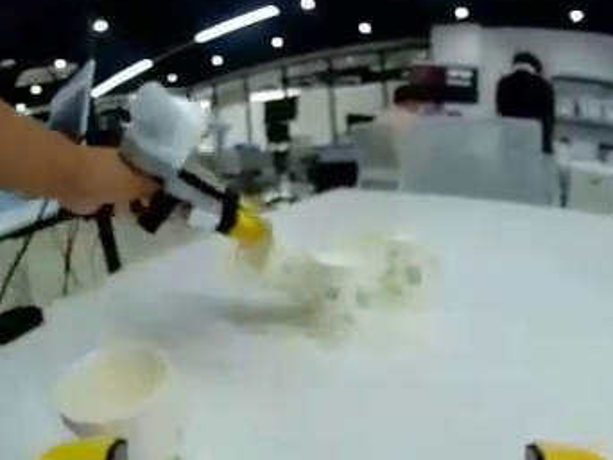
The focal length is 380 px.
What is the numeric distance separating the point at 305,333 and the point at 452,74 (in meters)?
2.99

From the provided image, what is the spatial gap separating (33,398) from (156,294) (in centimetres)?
26.3

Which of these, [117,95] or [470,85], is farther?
[117,95]

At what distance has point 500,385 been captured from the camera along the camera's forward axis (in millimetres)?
272

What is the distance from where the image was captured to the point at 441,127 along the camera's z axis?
3.670ft

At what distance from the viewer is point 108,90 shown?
5.55m

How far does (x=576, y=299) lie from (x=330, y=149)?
5.02 metres

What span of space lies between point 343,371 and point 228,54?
6121 mm

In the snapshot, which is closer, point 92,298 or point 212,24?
point 92,298

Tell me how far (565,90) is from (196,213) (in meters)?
5.13

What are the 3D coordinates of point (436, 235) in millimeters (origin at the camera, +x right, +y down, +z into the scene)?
(255, 7, 718)

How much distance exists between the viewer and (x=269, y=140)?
496.6cm

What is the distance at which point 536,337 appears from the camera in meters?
0.33

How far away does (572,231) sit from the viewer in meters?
0.70

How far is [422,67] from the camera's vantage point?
2749 millimetres

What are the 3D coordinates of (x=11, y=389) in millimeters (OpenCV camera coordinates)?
(-331, 161, 297)

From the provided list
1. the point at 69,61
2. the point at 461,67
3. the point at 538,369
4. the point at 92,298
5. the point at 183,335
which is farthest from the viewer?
the point at 69,61

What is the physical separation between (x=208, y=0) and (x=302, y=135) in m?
2.63

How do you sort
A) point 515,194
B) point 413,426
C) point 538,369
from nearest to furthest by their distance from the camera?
1. point 413,426
2. point 538,369
3. point 515,194

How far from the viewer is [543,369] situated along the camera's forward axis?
0.925 feet

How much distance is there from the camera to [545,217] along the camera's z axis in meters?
0.83

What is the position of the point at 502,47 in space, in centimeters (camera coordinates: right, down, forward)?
(256.2, -254.7, 417.9)

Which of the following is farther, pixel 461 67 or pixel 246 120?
pixel 246 120
